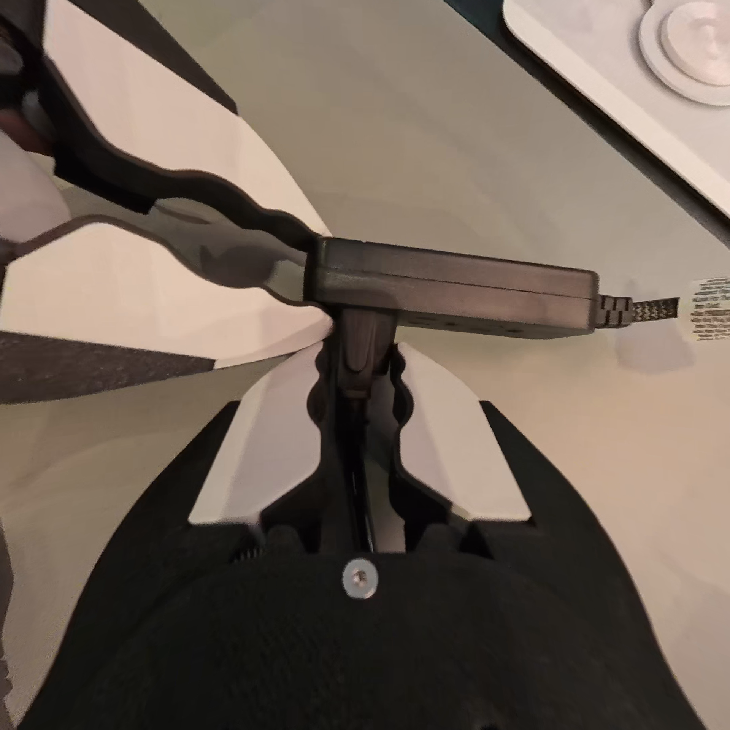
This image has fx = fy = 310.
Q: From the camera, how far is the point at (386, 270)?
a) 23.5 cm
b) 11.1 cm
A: b)
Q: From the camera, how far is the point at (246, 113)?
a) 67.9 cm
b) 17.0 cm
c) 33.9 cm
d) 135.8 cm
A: b)
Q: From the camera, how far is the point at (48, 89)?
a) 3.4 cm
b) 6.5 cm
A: b)
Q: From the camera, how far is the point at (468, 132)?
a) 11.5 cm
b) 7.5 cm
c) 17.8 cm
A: c)
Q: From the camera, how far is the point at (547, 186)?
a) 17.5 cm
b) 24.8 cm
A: a)
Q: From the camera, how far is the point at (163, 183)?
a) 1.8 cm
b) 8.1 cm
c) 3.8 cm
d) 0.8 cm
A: b)
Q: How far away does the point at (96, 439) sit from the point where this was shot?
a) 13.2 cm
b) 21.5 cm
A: a)
